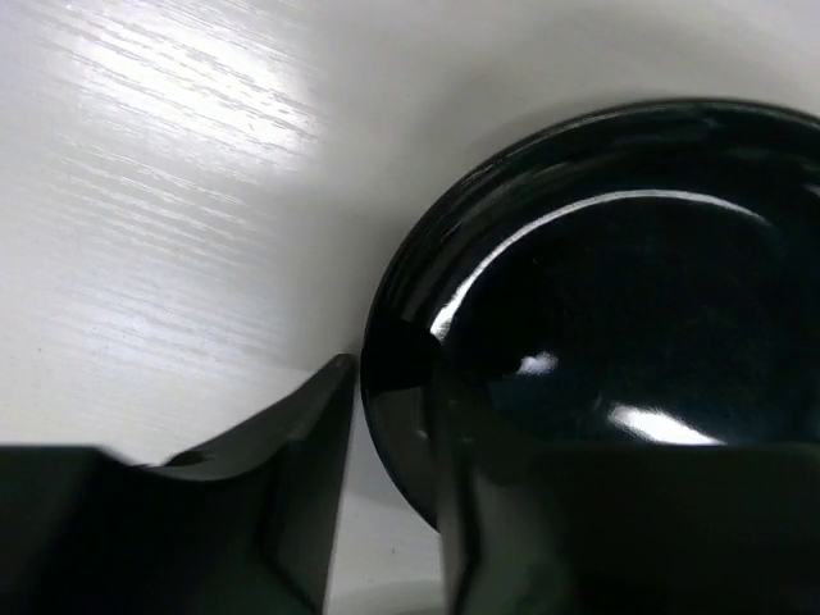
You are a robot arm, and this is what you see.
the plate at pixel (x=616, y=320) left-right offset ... right by 7 cm
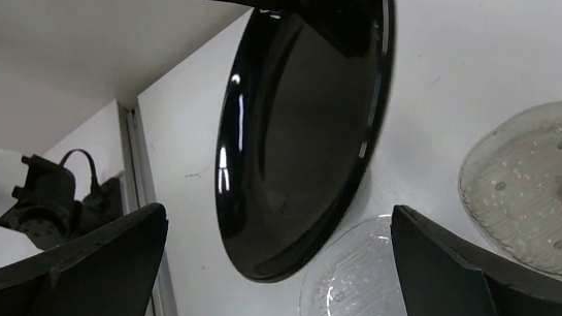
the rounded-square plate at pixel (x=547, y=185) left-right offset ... right by 22 cm
